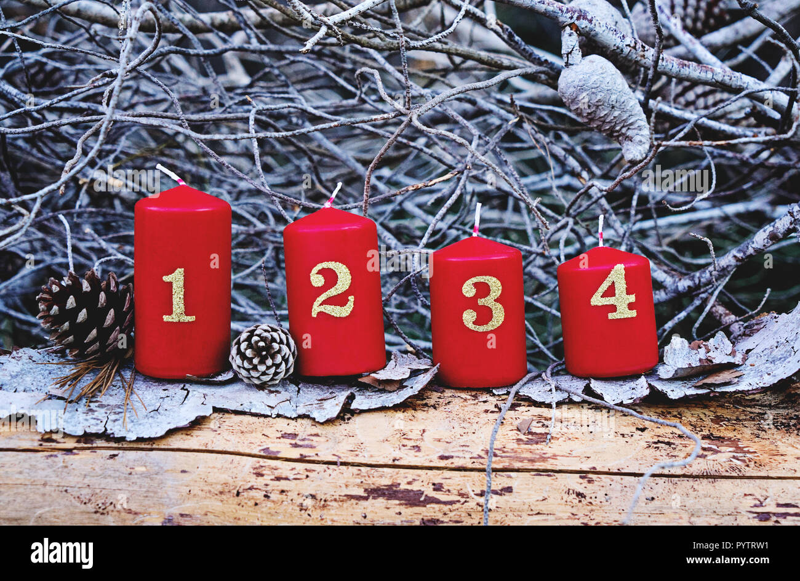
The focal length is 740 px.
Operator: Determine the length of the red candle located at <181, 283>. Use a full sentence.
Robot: The maximum extent of the red candle located at <181, 283> is roughly 10.6 centimeters.
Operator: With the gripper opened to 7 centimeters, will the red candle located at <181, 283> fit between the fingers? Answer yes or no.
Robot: Yes.
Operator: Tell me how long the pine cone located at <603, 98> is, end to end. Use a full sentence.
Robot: The length of the pine cone located at <603, 98> is about 8.3 centimeters.
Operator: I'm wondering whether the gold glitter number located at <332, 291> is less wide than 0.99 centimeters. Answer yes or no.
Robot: No.
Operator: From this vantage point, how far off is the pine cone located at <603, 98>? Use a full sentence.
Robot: From where the picture was taken, the pine cone located at <603, 98> is about 40.5 centimeters away.
